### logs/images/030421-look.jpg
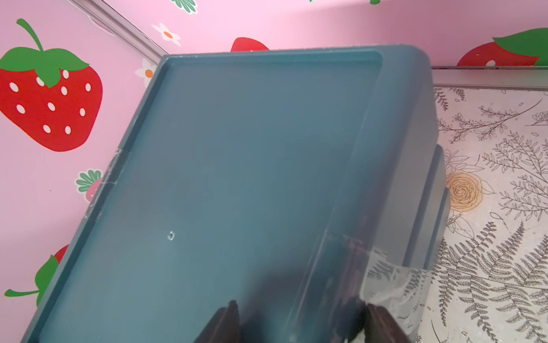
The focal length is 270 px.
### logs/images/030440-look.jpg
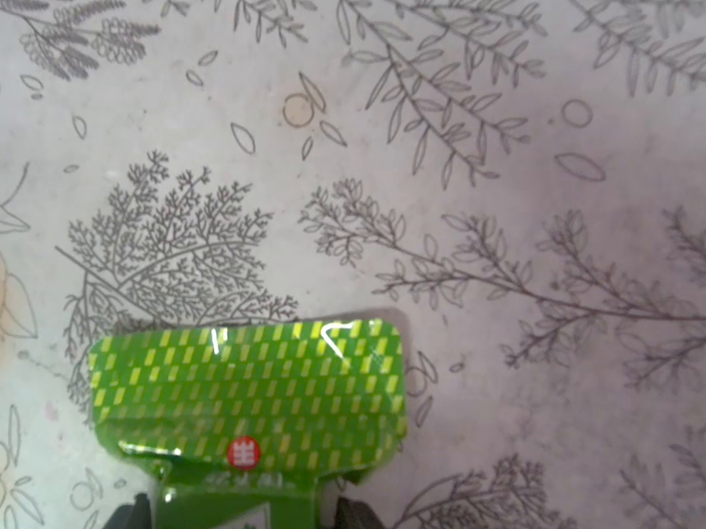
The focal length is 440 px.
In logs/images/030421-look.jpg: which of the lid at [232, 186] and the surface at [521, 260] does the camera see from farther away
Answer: The surface at [521, 260].
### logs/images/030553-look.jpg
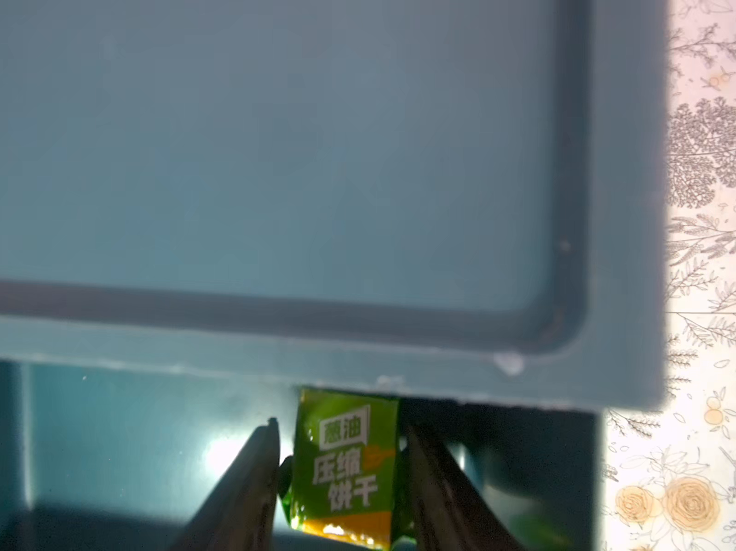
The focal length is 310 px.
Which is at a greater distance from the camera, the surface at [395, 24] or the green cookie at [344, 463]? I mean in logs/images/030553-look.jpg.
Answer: The green cookie at [344, 463].
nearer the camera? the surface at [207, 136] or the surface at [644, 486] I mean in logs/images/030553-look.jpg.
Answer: The surface at [207, 136].
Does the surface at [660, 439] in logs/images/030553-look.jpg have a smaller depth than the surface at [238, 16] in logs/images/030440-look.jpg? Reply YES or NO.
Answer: NO.
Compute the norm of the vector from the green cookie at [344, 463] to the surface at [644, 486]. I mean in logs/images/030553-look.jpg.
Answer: About 307 mm.
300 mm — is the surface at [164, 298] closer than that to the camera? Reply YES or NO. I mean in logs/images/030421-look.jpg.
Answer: YES.
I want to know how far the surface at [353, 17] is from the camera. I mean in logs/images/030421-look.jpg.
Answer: About 327 mm.
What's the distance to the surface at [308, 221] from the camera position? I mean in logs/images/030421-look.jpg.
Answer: About 102 mm.
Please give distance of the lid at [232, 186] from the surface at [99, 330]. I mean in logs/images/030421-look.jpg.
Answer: About 102 mm.
